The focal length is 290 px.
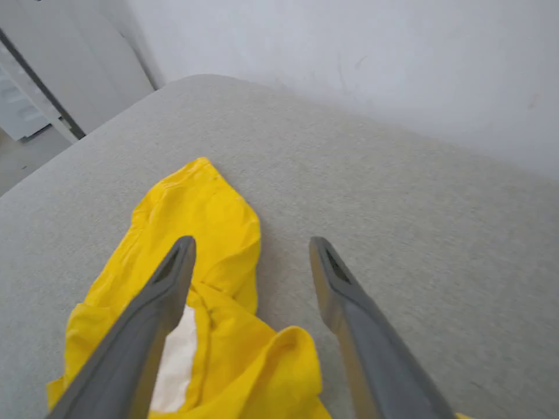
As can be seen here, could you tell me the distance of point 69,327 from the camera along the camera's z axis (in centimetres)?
18.6

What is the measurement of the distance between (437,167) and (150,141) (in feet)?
1.067

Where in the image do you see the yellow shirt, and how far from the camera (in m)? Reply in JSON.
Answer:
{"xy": [197, 210], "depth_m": 0.265}

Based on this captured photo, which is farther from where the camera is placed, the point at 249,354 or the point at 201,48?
the point at 201,48

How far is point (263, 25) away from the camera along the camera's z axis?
0.496 metres

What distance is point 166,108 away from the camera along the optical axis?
417 millimetres

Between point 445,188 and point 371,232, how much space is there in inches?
3.26

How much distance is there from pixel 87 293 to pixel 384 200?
0.261 meters

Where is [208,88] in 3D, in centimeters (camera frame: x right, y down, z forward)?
(-11.2, -19.0, 44.2)

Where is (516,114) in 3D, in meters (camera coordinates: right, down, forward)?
(0.284, -0.113, 0.358)

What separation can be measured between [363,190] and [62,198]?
0.332m

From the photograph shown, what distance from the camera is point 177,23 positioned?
63.5 centimetres

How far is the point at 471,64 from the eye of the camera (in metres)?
0.350

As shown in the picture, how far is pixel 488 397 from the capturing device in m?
0.156

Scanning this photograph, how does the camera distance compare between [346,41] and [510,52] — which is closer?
[510,52]

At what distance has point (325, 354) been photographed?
0.577 ft

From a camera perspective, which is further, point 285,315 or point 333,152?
point 333,152

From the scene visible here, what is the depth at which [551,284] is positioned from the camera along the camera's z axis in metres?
0.193
